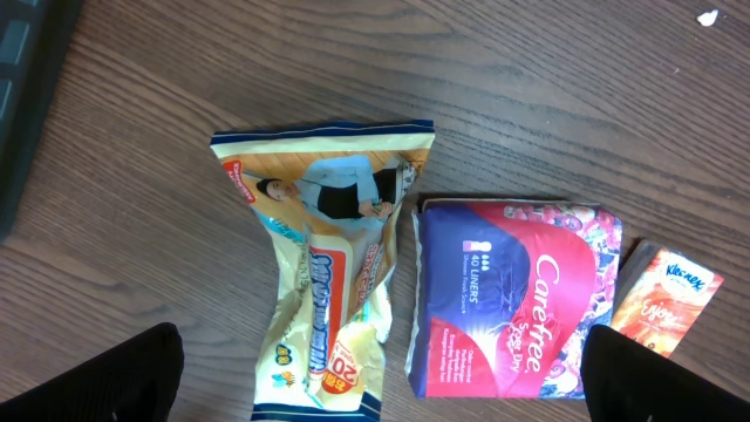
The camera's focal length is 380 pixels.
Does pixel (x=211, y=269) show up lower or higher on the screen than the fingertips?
Higher.
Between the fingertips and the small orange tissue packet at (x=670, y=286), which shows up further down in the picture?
The fingertips.
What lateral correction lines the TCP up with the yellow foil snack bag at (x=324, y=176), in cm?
2.9 cm to the left.
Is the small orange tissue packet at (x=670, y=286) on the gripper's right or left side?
Right.
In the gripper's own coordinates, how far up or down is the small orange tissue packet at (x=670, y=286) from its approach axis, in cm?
8.8 cm down.
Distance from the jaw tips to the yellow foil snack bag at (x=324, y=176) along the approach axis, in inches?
Roughly 5.3 in.
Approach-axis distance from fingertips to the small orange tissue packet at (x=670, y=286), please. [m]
Roughly 0.141 m.
